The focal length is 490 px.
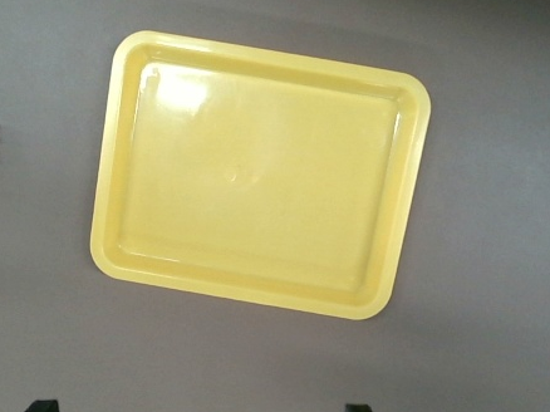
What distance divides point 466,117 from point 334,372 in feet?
1.057

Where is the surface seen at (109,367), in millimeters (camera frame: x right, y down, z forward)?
(-197, 193, 556)

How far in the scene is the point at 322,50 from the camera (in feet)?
1.771

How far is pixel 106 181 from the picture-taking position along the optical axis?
20.35 inches

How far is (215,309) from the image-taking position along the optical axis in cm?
55.5

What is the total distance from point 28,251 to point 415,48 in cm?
49.0

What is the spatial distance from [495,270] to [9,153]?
56.8 centimetres

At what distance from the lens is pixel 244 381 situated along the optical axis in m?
0.562

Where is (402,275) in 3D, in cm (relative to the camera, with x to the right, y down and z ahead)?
(14.4, 8.0, 56.0)

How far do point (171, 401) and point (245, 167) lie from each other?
0.955 feet

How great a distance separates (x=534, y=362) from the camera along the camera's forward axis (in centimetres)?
57.2

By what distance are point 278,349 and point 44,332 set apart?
0.279 meters

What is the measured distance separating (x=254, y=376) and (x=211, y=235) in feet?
0.572

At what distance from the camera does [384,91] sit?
53.1cm

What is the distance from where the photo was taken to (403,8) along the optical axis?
540mm

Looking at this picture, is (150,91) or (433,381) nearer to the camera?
(150,91)

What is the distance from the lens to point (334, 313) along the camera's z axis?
0.538 meters

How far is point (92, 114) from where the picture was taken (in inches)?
21.10

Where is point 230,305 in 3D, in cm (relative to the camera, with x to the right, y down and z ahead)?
(-5.2, 11.6, 55.6)
